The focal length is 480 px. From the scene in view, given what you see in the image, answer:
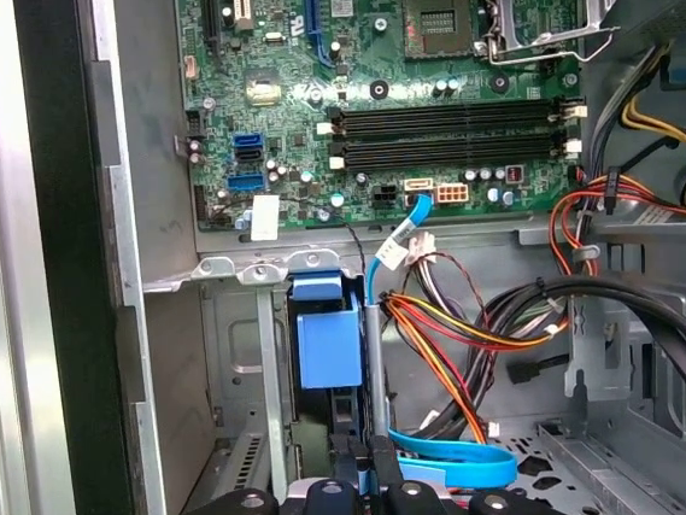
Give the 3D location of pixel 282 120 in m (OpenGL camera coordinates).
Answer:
(-0.038, 0.086, -0.299)

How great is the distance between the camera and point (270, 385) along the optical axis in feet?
0.551

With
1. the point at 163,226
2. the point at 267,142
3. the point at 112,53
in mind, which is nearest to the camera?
the point at 112,53

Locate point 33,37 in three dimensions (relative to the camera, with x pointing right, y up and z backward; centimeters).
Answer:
(-9.2, 6.5, -14.0)

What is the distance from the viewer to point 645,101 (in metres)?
0.315

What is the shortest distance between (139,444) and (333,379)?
6.8 cm

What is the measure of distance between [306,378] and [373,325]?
31 mm

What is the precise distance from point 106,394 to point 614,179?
273 millimetres

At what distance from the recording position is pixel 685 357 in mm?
209

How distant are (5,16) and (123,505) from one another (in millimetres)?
322

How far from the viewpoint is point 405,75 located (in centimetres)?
30.1

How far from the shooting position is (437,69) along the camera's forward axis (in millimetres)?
301

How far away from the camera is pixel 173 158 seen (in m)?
0.274

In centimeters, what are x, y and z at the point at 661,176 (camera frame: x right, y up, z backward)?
(21.0, 5.3, -31.9)

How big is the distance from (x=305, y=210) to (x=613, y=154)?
0.672ft

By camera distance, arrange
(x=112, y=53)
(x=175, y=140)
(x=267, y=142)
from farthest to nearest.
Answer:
1. (x=267, y=142)
2. (x=175, y=140)
3. (x=112, y=53)

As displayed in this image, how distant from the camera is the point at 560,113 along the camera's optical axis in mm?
291

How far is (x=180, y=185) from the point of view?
28.4 cm

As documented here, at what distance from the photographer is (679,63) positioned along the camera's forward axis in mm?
314

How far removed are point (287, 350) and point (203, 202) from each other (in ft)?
0.523

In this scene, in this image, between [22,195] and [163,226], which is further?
[22,195]

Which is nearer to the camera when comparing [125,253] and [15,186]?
[125,253]
